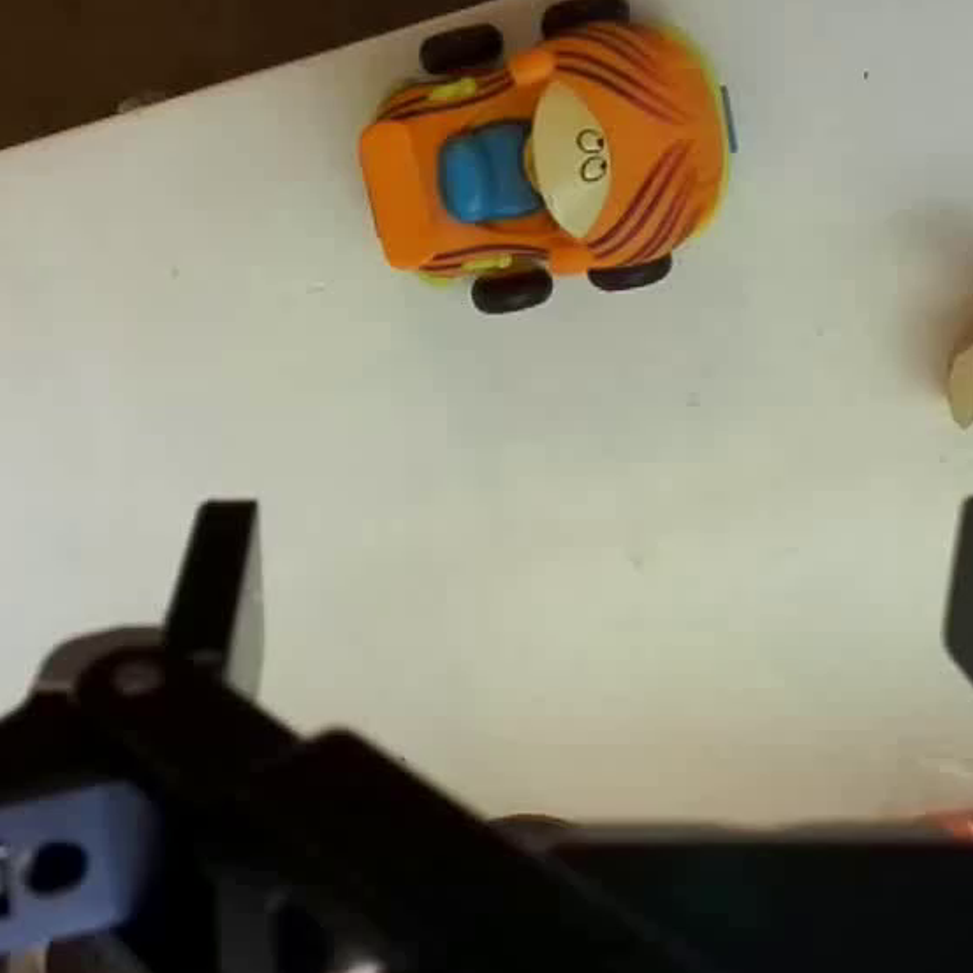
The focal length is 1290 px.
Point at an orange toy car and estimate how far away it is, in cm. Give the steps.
Location: (546, 159)
Edges: (371, 200), (727, 114)
Apparent span = √((727 − 371)² + (200 − 114)²) = 366 px
True span ≈ 11.8 cm
Depth = focal length × true span / apparent span = 1290 × 11.8 / 366 = 41.6 cm
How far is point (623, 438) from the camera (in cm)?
47.8
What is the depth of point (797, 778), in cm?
49.7
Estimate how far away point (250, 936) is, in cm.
9.6
